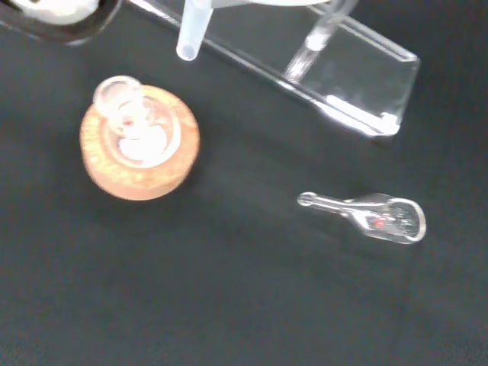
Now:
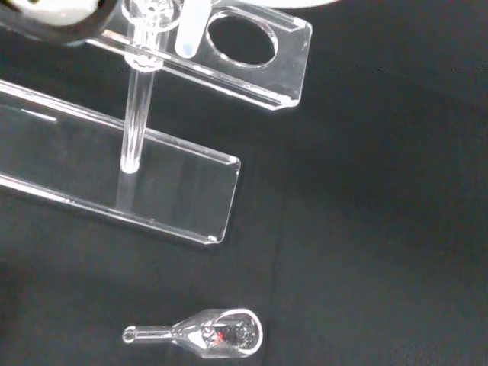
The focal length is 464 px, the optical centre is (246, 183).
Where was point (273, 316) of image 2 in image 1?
[432, 216]
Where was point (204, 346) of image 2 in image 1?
[368, 226]
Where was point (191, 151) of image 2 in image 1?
[369, 40]
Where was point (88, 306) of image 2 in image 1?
[266, 168]
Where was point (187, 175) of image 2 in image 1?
[364, 63]
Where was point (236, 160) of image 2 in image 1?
[415, 58]
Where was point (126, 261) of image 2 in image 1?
[301, 134]
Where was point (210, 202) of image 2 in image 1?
[383, 94]
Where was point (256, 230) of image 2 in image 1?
[425, 131]
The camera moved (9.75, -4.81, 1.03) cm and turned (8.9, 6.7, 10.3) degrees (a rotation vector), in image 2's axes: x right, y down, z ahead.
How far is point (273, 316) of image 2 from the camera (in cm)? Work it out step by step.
Match in image 1: (432, 216)
Lens distortion: small
Corrected for the turn = (432, 216) rotated by (-8.9, -6.7, -10.3) degrees = (384, 258)
Shift in x = 384 − 273 = 111 px
Pixels from centre = 384 − 246 = 138 px
Depth = (focal length × move right − pixels from centre × move ahead) / shift = (464 × 9.75 − 138 × 1.03) / 111 = (4524 − 142.14) / 111 = 4381.86 / 111 = 39.5 cm
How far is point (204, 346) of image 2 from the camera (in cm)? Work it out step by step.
Match in image 1: (368, 226)
Lens distortion: small
Corrected for the turn = (368, 226) rotated by (-8.9, -6.7, -10.3) degrees = (326, 280)
Shift in x = 326 − 204 = 122 px
Pixels from centre = 326 − 246 = 80 px
Depth = (focal length × move right − pixels from centre × move ahead) / shift = (464 × 9.75 − 80 × 1.03) / 122 = (4524 − 82.4) / 122 = 4441.6 / 122 = 36.4 cm
